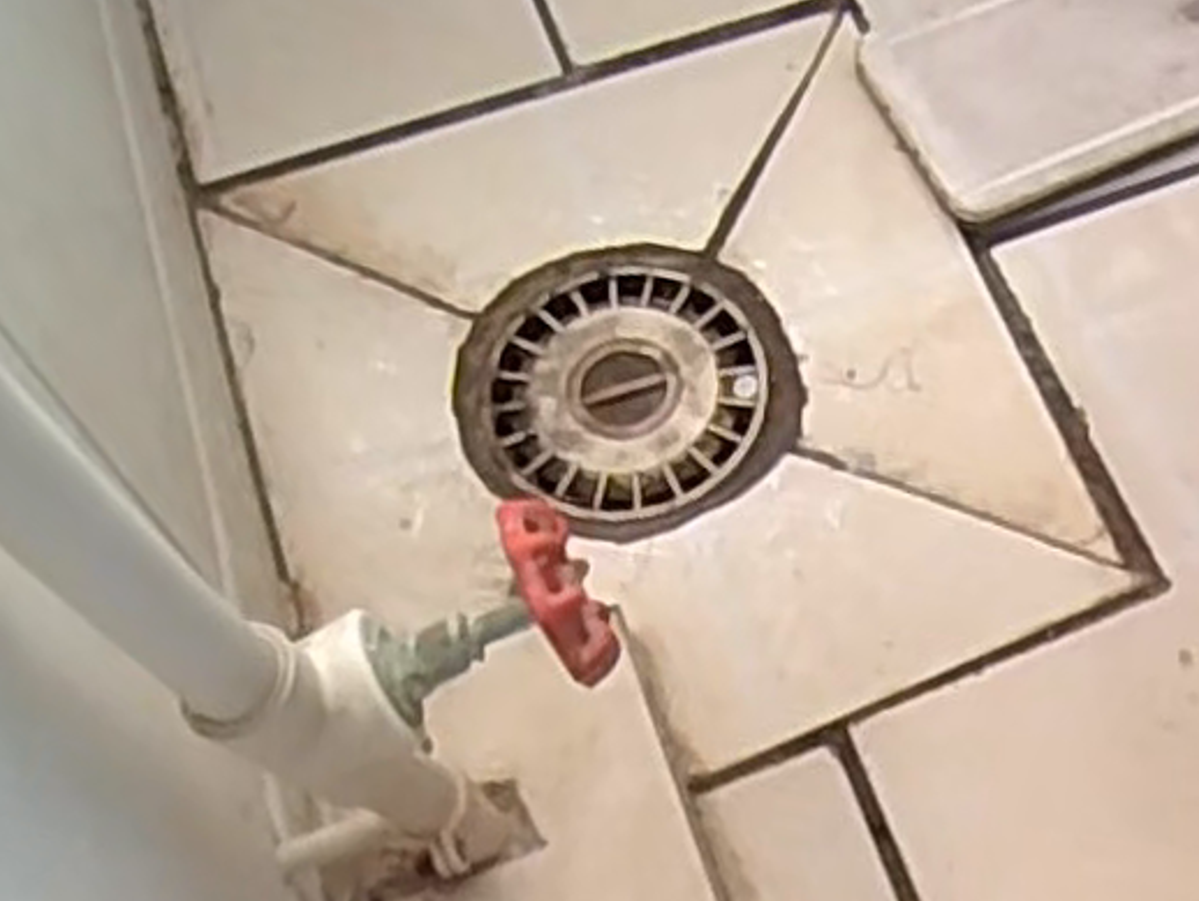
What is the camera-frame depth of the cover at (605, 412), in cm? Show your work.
Edge pixels: (449, 394), (805, 394)
True size parallel to the image plane ≈ 14.2 cm
Apparent size = 805 - 449 = 356 px
Focal length ≈ 1630 px
Depth = focal length * true size / apparent size = 1630 * 14.2 / 356 = 65.0 cm
